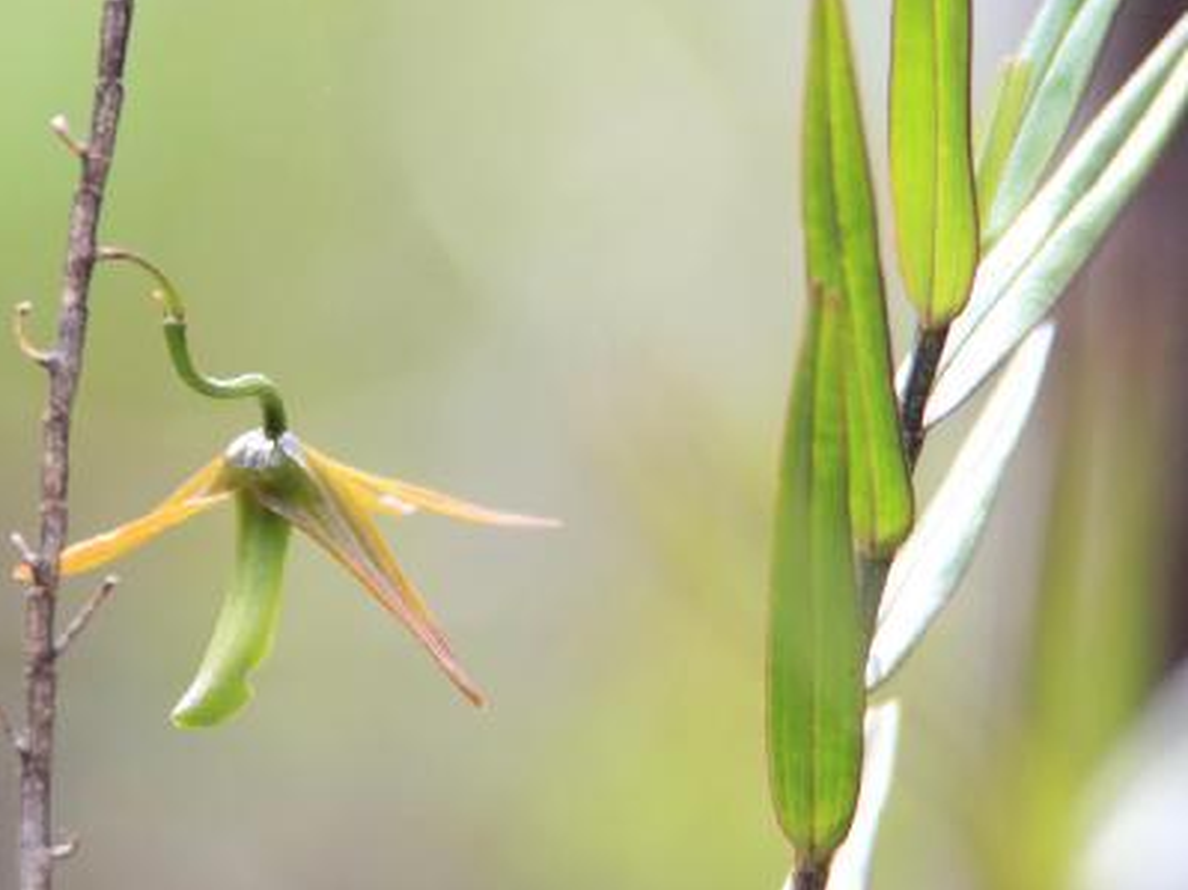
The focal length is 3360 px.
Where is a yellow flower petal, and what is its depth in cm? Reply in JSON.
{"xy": [421, 498], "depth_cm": 20.0}
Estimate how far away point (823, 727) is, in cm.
16.9
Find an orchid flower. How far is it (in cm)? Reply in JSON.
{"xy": [269, 525], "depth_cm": 19.2}
